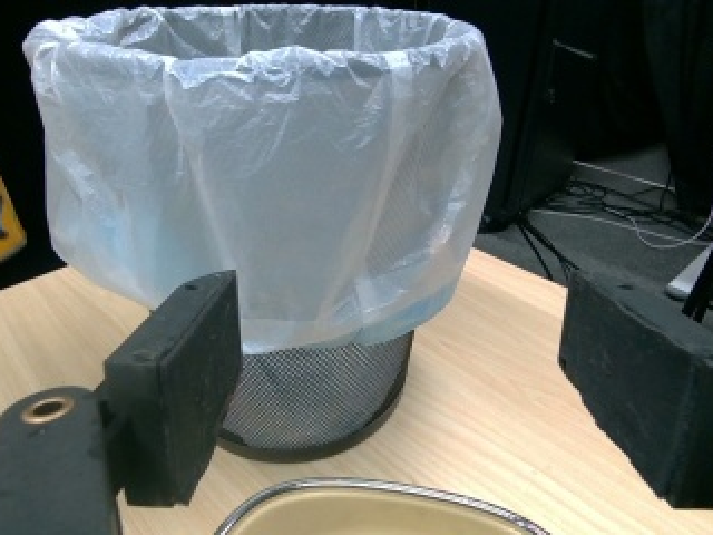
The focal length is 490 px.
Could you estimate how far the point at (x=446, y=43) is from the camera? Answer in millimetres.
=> The point at (x=446, y=43) sits about 215 millimetres away.
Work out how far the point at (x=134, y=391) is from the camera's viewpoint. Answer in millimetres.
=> The point at (x=134, y=391) sits about 65 millimetres away.
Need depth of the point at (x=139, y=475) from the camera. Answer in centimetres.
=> Roughly 6.9 centimetres.
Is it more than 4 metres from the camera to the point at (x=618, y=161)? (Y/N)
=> N
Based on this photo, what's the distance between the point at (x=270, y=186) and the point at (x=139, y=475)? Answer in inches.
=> About 5.4 inches.
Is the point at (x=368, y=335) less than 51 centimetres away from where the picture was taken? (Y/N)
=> Y
